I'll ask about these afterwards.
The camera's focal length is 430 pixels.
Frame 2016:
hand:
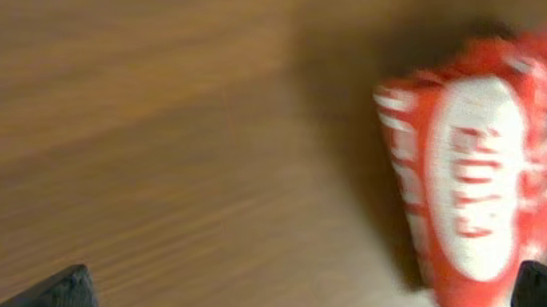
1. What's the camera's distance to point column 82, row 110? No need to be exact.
12 inches
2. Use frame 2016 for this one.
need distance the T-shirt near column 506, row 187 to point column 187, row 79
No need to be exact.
9 inches
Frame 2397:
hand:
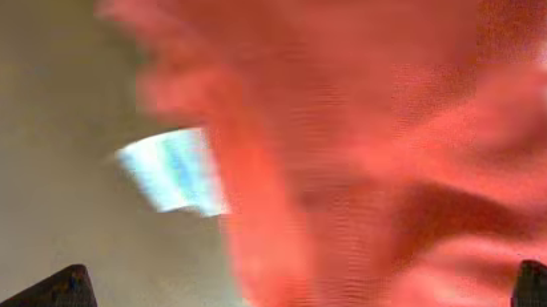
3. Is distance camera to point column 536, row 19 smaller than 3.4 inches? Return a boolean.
False
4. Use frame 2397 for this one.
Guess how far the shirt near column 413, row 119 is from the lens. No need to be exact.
6 inches
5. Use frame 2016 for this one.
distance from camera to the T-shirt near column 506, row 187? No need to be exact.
11 inches
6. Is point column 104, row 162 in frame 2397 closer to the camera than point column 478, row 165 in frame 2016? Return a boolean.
True
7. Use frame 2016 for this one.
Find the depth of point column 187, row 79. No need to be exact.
12 inches
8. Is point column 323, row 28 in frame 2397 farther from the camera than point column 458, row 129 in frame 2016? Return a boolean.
False
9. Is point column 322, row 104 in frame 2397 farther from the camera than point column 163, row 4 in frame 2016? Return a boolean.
False
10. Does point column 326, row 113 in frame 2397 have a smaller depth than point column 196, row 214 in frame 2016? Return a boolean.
True
